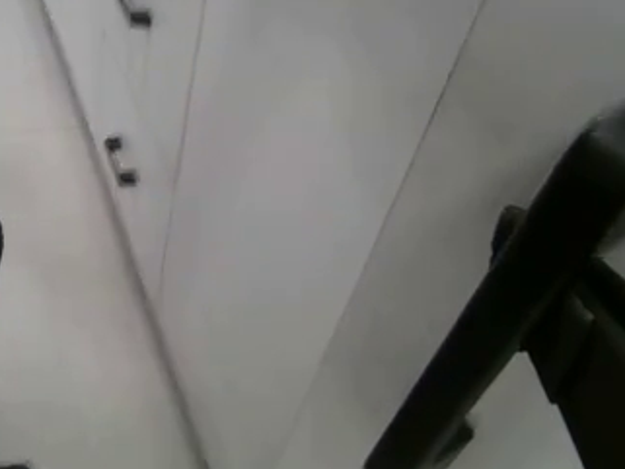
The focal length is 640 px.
Operator: At what distance from the camera does pixel (10, 92) appear?
a) 0.798 m
b) 0.338 m
c) 1.226 m
d) 0.519 m
Robot: c
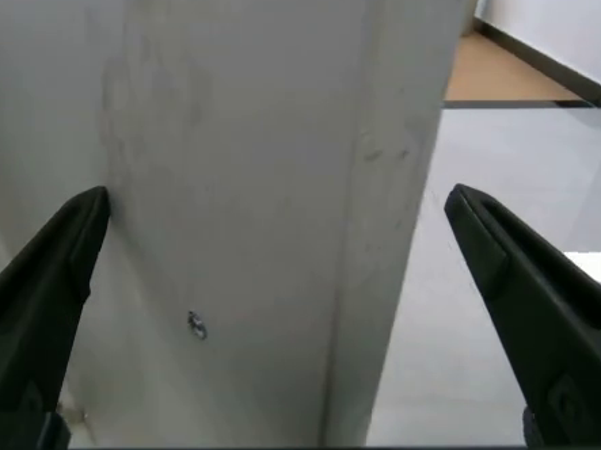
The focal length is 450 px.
Operator: At what distance from the camera does pixel (520, 182) appear?
a) 1.380 m
b) 0.386 m
c) 2.609 m
d) 0.730 m
Robot: a
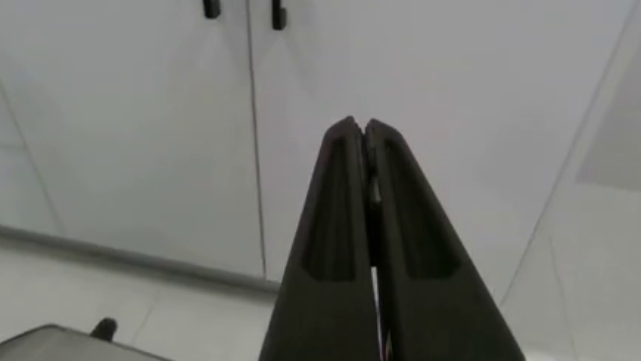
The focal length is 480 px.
Operator: At what distance from the camera does pixel (27, 164) appear?
a) 0.804 m
b) 0.533 m
Robot: a
